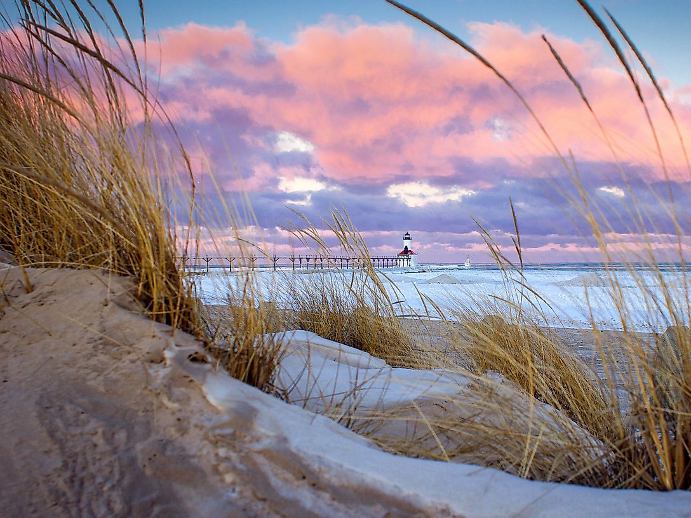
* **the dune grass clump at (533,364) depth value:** 3.16 m
